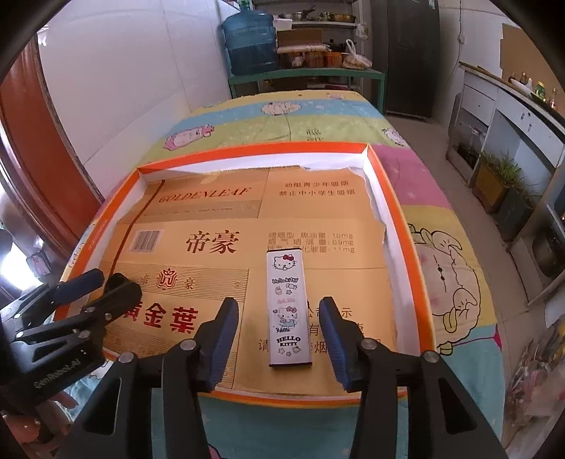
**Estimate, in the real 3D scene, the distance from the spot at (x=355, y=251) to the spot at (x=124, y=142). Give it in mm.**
451 mm

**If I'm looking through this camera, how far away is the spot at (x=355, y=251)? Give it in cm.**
15.9 cm

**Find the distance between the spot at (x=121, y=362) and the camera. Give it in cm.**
5.9 cm

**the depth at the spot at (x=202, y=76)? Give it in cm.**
59.0 cm

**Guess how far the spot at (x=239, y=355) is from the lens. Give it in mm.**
124 mm

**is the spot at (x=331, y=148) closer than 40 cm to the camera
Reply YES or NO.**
YES

